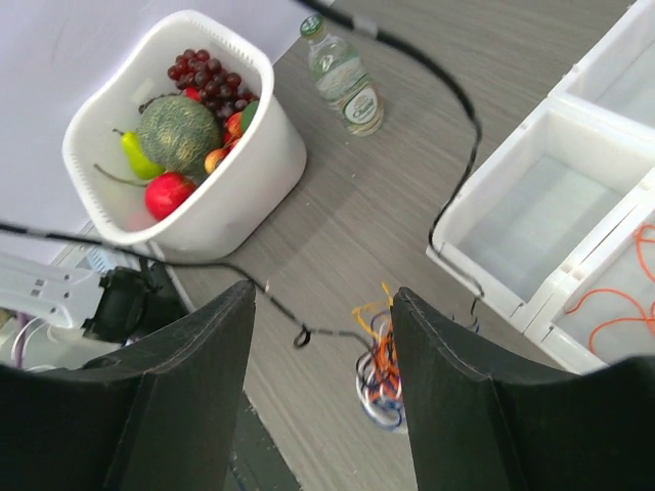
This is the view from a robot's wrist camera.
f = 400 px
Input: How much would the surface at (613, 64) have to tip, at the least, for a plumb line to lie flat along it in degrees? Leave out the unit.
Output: 1
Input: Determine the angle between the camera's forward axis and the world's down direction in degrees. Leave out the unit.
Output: 33
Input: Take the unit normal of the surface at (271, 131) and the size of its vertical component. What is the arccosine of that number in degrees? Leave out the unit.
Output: 75
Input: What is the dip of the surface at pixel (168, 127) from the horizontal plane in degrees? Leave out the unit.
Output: 35
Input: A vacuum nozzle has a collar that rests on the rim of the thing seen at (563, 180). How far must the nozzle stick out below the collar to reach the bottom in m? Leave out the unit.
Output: 0.077
